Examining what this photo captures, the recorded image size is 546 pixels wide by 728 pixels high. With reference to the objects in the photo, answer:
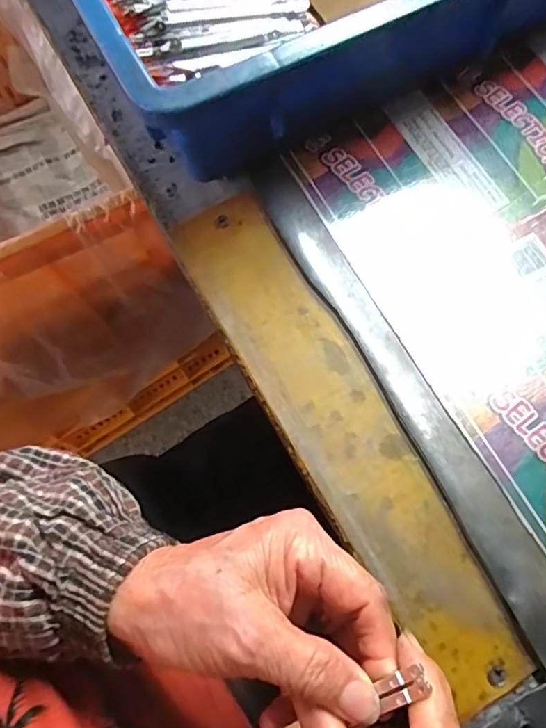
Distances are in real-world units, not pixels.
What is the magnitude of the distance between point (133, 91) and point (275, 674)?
0.261m

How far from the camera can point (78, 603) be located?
219 mm

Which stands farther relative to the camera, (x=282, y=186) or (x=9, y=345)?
(x=9, y=345)

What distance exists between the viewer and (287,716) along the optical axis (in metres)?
0.218

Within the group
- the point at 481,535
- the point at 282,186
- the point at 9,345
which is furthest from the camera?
the point at 9,345

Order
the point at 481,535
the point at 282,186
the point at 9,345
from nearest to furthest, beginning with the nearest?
the point at 481,535 → the point at 282,186 → the point at 9,345

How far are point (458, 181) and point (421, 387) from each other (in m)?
0.134

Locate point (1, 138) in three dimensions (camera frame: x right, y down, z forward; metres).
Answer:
(-0.336, -0.283, 0.719)

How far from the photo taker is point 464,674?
22.6 cm

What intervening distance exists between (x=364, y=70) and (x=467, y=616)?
0.934 feet

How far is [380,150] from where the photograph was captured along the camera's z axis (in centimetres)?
32.8

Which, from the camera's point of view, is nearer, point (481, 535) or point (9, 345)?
point (481, 535)

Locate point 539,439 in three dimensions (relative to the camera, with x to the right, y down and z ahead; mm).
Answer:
(137, 39, 257)

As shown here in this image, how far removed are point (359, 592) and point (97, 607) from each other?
104 mm

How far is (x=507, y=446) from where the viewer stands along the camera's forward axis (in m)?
0.256

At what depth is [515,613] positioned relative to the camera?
228 millimetres

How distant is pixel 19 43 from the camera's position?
63.8cm

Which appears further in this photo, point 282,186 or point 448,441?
point 282,186

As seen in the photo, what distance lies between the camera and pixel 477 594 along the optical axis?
9.27 inches

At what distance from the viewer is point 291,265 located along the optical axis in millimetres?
302

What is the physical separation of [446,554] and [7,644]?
7.54 inches

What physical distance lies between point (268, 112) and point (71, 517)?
22.1 cm

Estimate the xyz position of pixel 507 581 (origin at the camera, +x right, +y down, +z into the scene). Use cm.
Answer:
(10.9, 10.0, 23.2)
